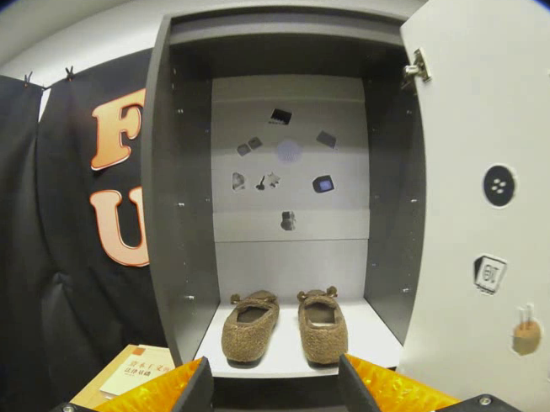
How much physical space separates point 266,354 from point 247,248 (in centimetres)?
27.4

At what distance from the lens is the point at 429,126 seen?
11.22 inches

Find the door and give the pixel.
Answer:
(517, 186)

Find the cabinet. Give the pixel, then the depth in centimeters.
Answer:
(179, 186), 39.1 centimeters

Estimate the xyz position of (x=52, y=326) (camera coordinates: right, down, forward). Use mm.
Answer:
(-827, 461, 668)

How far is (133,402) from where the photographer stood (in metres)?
0.074

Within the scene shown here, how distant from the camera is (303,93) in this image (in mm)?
586

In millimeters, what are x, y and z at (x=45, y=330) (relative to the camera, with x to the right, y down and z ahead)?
(-846, 466, 635)

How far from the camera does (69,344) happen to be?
2.272ft

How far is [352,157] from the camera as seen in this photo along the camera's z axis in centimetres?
58.5

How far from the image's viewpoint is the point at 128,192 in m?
0.801

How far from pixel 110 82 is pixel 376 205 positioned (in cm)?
106.1

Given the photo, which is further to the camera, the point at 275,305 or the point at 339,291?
the point at 339,291

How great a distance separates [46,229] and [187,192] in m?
0.801

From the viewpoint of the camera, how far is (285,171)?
0.589m

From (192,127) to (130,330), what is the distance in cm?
88.5

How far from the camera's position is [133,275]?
0.810 m

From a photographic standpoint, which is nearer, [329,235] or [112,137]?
[329,235]

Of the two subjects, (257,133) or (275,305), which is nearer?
(275,305)
